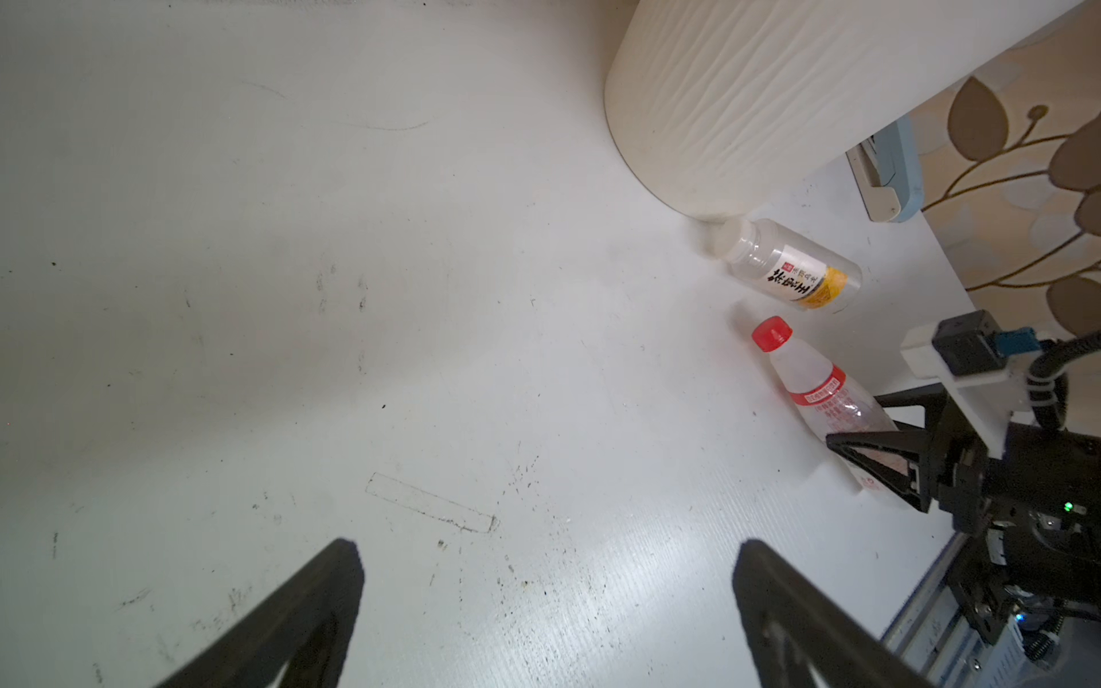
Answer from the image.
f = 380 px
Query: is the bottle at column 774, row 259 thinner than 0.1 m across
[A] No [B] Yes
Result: [B]
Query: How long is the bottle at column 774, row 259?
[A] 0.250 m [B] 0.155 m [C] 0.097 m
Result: [B]
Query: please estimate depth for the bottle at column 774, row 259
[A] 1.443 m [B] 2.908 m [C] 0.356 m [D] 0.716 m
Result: [C]
